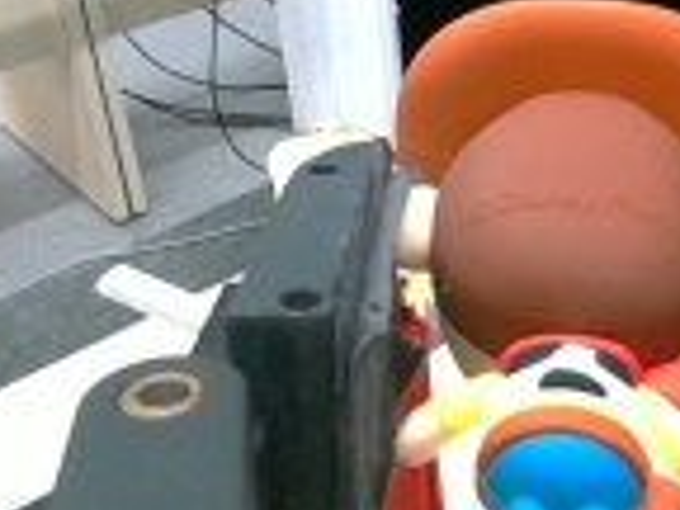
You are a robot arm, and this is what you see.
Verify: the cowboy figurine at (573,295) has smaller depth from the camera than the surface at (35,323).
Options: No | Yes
Yes
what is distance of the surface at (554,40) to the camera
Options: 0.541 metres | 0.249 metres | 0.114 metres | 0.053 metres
0.114 metres
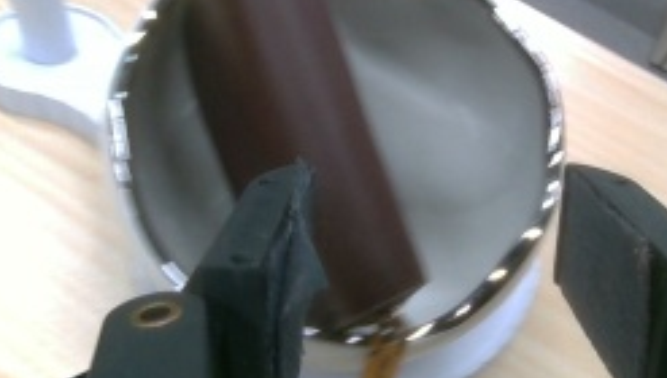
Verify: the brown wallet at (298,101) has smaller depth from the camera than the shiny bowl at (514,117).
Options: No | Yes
Yes
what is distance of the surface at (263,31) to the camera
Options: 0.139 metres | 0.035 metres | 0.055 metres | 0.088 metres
0.139 metres
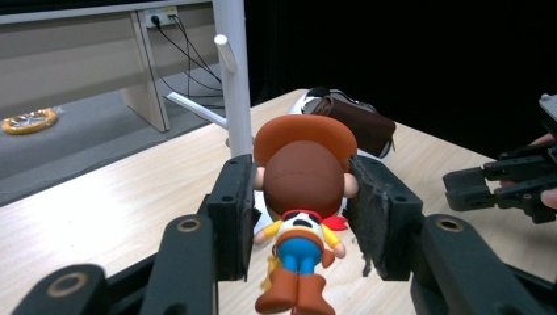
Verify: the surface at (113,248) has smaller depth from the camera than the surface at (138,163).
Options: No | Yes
Yes
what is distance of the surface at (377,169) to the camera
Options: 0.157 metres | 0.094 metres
0.094 metres
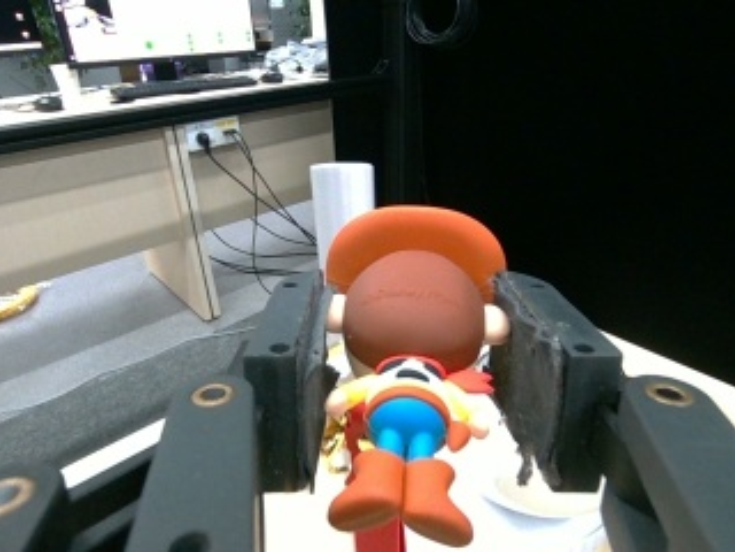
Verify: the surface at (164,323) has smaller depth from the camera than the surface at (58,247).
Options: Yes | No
No
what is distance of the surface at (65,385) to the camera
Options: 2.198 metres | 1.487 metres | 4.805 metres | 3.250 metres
1.487 metres
